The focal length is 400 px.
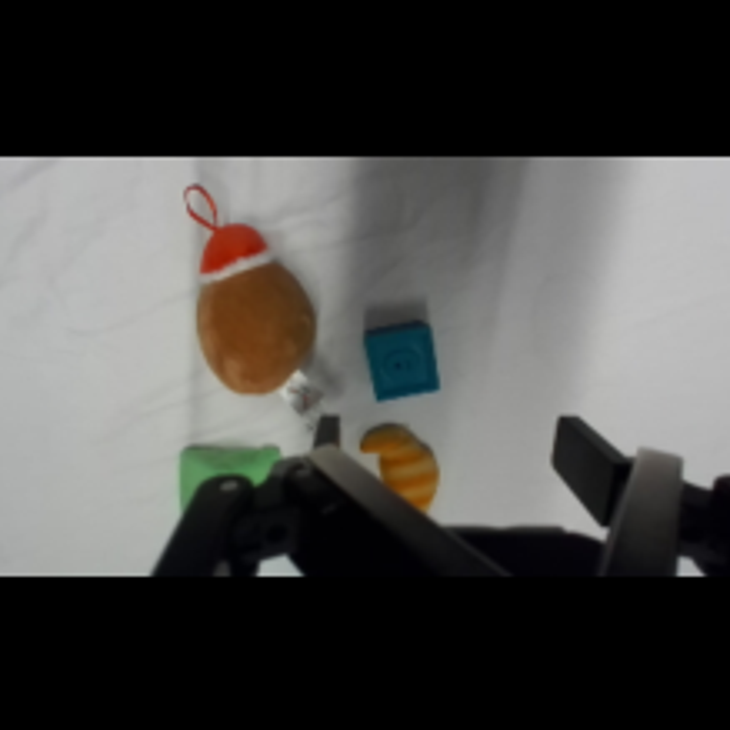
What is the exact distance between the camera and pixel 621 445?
40.7 centimetres

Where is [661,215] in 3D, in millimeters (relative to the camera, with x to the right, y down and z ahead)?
(267, -136, 364)

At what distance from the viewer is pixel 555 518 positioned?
1.388ft

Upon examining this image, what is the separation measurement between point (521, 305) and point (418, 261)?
106mm

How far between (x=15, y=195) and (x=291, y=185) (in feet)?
0.77

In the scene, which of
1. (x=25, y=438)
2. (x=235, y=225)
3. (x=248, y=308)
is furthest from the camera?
(x=25, y=438)

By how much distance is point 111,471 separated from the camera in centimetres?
40.2

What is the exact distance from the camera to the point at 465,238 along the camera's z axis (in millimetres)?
364

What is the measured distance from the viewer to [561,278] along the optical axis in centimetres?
37.3

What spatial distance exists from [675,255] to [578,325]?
0.10 metres

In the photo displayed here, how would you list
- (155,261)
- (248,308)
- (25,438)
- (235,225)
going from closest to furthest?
(248,308) → (235,225) → (155,261) → (25,438)

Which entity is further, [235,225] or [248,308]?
[235,225]

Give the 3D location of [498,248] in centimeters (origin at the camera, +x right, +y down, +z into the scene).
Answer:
(12.1, -10.6, 36.7)

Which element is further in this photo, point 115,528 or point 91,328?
point 115,528

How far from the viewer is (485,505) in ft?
1.37

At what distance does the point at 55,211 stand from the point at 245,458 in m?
0.27

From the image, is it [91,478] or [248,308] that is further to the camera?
[91,478]

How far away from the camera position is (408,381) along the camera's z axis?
1.106ft

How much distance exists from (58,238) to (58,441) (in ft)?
0.63

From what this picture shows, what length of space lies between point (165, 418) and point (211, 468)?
0.237ft

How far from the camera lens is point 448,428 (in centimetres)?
40.1

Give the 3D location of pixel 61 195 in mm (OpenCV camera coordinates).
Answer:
(-260, -146, 350)

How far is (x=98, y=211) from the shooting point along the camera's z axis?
35.3cm
